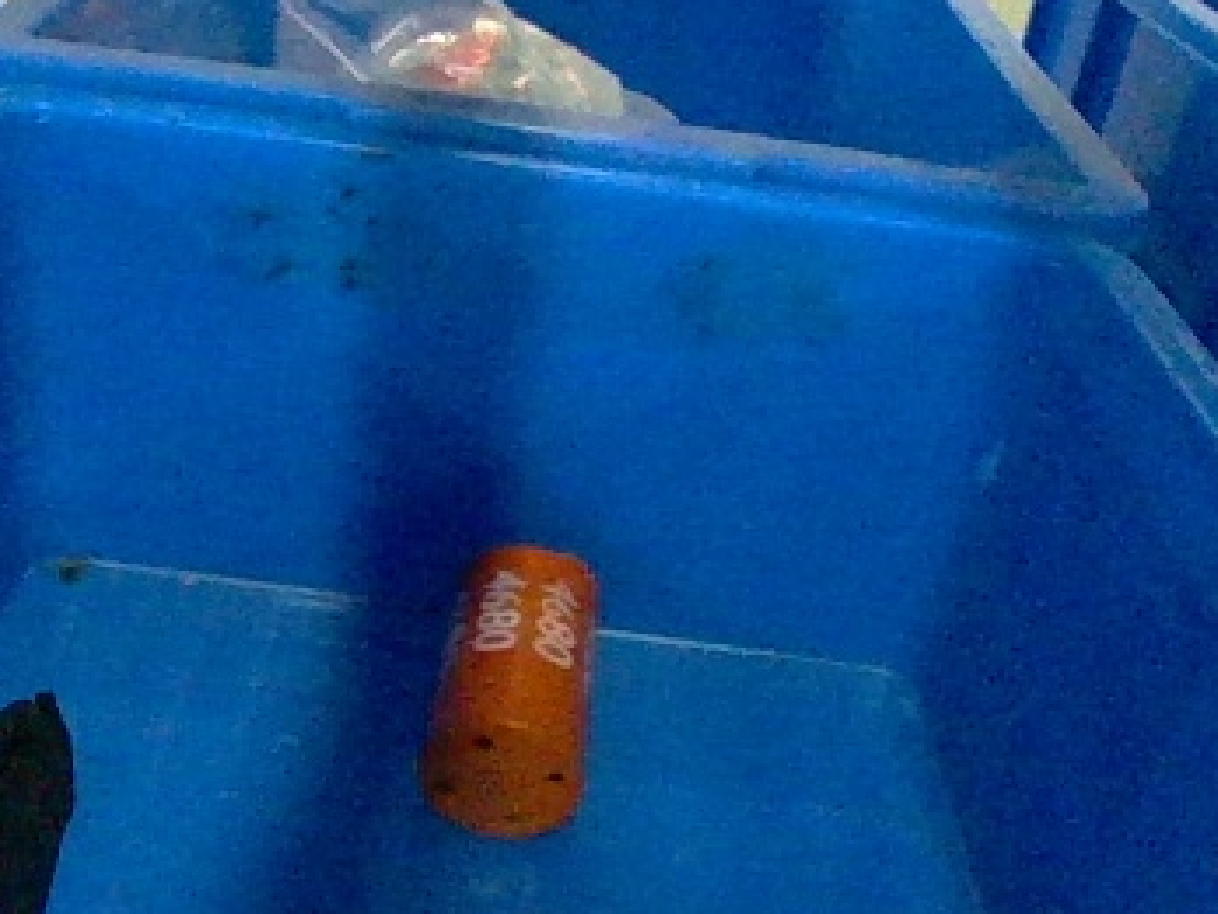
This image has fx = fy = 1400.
[request] Could you tell me how long the orange cap @ <516, 681> is in the real world? (Unit: centimeters) Digits only.
[reply] 8.9
[request] Which is the more distant of the bag @ <435, 33> and the orange cap @ <516, 681>?
[reply] bag
[request] How wide is the orange cap @ <516, 681> from the gripper's point of view? (Unit: centimeters) Digits only.
[reply] 4.2
